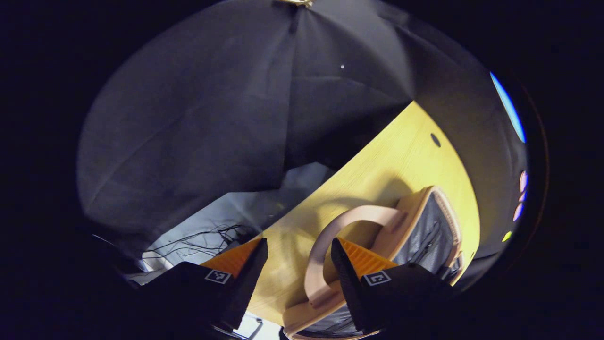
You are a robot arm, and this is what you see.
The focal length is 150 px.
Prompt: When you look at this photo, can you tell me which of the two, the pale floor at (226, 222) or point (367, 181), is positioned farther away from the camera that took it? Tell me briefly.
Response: The pale floor at (226, 222) is the farther one.

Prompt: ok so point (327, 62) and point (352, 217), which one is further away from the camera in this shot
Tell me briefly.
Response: I think point (327, 62).

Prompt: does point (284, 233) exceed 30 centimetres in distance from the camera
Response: No.

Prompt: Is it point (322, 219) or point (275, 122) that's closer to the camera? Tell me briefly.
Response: point (322, 219)

